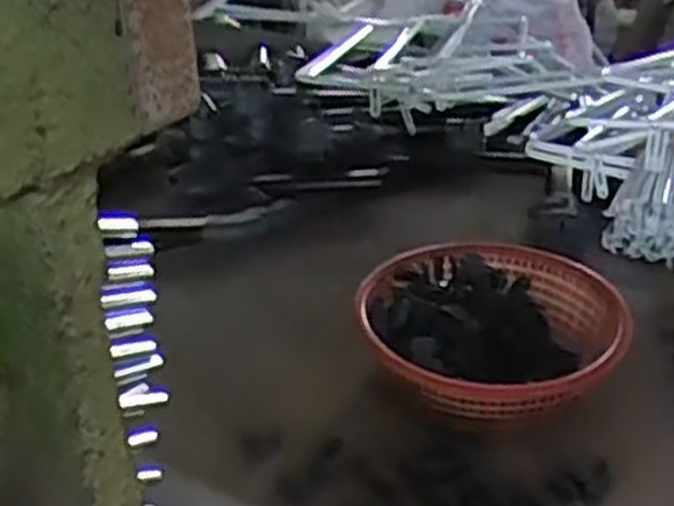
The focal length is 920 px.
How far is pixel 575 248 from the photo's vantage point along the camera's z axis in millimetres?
1363

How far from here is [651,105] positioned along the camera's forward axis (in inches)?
64.92

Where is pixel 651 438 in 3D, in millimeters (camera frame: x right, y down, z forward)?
(326, 192, 960)

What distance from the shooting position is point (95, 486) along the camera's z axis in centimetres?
19.6

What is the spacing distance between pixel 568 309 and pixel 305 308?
39.1cm

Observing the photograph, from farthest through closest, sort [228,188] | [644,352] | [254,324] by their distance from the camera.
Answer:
[228,188]
[254,324]
[644,352]

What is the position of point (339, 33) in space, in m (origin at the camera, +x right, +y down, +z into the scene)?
(0.005, -0.558, 2.337)

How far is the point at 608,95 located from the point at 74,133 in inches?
62.59

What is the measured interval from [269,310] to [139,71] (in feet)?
3.822

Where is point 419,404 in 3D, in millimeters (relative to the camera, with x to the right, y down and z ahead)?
(86, 158, 963)

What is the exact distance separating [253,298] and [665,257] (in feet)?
1.957

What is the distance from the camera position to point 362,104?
5.289 feet

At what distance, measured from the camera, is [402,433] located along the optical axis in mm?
968

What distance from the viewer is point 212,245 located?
127.7 centimetres

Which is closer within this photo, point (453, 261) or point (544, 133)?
point (453, 261)

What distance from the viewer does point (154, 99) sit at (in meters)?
0.166

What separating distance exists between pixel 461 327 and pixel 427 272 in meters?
0.098

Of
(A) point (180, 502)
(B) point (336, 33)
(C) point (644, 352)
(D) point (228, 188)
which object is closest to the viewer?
(A) point (180, 502)

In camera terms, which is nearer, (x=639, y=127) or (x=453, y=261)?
(x=453, y=261)

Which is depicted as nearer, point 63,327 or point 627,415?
point 63,327

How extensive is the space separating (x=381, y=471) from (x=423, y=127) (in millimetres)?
802

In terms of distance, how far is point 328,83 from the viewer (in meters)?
1.685

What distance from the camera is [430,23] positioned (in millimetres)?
2172
